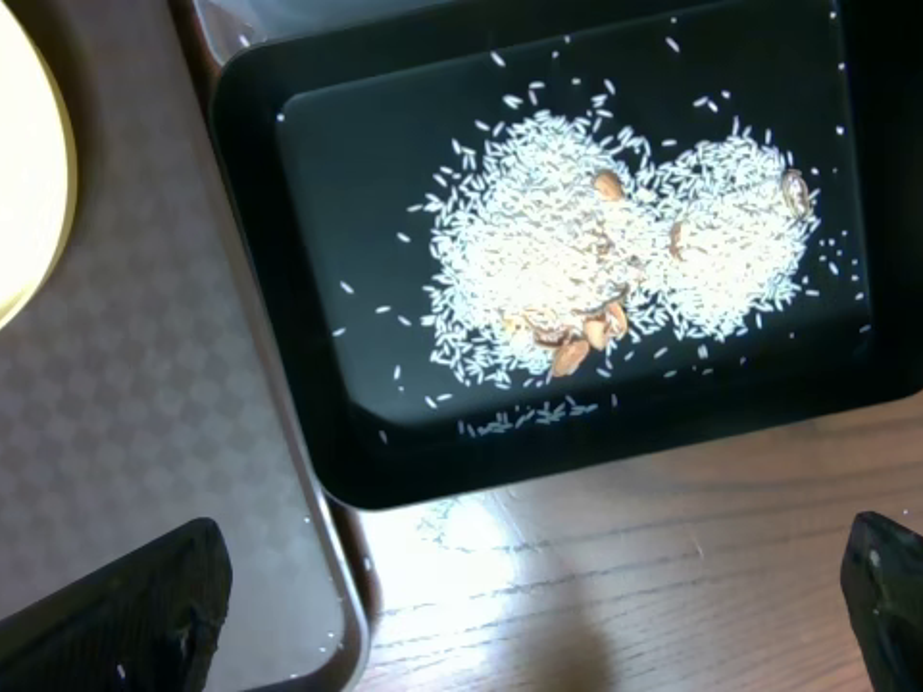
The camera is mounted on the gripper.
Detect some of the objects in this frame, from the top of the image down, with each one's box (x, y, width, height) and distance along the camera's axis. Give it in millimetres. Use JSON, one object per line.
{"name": "brown nut", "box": [594, 169, 31, 33], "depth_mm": 272}
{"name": "brown nut", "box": [781, 169, 30, 48], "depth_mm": 280}
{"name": "brown nut", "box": [606, 302, 23, 38], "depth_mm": 285}
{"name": "brown nut", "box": [583, 317, 25, 35], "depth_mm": 285}
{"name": "brown nut", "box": [533, 329, 38, 19], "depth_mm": 285}
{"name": "brown nut", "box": [552, 340, 38, 37], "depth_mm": 290}

